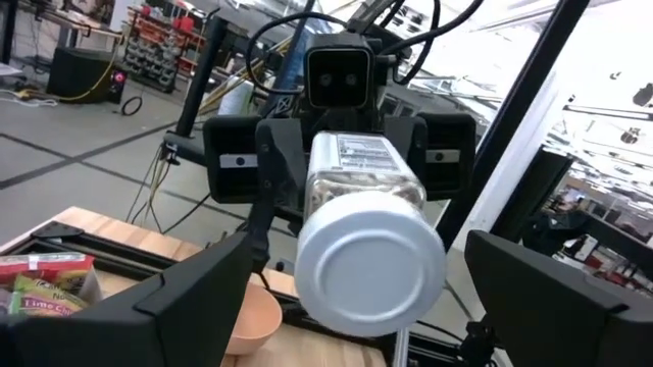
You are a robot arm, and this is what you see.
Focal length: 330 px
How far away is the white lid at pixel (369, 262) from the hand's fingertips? around 1.7 centimetres
